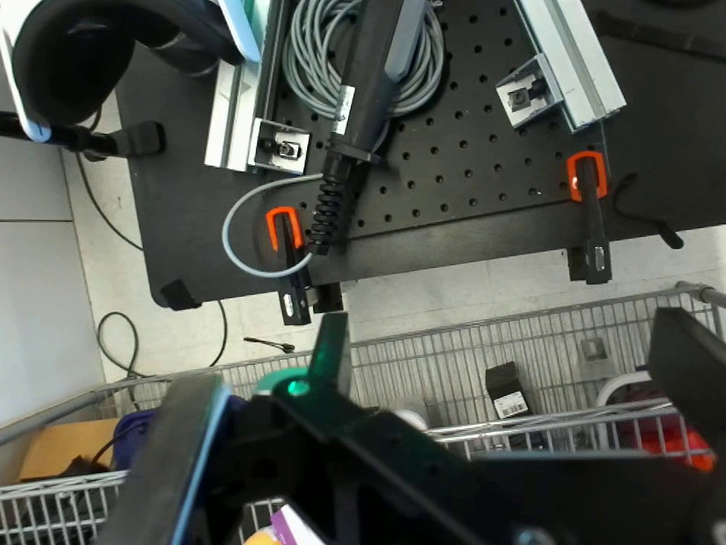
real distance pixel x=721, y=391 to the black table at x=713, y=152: 39.9 cm.
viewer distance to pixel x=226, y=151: 49.6 cm.
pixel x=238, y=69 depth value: 48.1 cm.
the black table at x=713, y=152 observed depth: 43.9 cm.
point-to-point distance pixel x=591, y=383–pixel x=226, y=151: 94.0 cm.
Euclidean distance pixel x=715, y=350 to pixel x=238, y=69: 44.6 cm.
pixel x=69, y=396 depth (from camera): 142.1 cm.
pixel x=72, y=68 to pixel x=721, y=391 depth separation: 32.2 cm.
